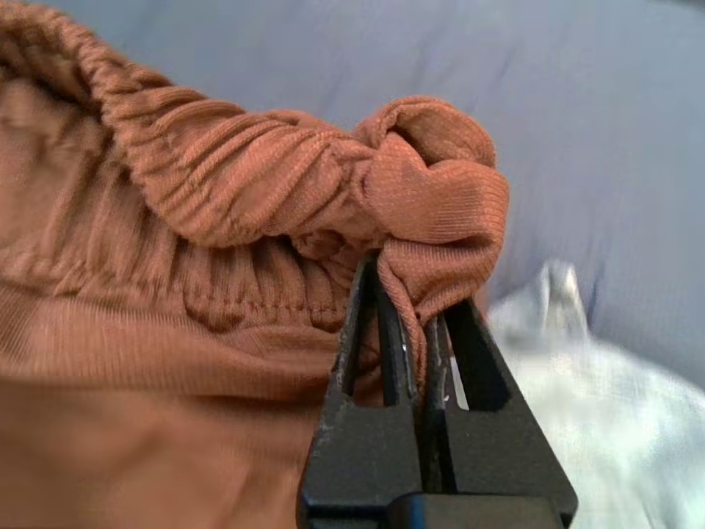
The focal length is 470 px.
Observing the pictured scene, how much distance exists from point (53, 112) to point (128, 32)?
134mm

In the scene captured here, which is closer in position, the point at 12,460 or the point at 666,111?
the point at 12,460

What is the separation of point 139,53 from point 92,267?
0.198 m

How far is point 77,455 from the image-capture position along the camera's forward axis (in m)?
0.206

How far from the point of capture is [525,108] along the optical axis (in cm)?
39.9

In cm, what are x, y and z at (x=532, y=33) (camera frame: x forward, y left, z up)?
(42.2, -16.5, 21.1)

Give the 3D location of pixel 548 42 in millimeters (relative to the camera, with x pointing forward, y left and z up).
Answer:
(423, -180, 203)

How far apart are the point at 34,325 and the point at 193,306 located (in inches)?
2.56

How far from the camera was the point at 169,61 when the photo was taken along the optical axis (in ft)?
1.111

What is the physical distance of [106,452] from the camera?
0.204 meters

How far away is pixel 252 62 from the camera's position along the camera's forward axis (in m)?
0.358

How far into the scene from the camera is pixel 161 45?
1.115ft

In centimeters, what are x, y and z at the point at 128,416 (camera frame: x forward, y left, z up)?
(20.5, 9.7, -6.6)

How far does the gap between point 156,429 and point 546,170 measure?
342 mm

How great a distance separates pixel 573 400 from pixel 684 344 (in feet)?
0.547

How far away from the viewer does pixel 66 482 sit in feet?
0.678

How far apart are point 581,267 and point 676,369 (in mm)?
102

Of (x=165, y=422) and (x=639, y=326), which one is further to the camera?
(x=639, y=326)

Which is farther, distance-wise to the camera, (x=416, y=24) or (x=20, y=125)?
(x=416, y=24)

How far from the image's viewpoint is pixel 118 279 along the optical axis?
0.213m

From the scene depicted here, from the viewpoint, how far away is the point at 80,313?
20.5cm
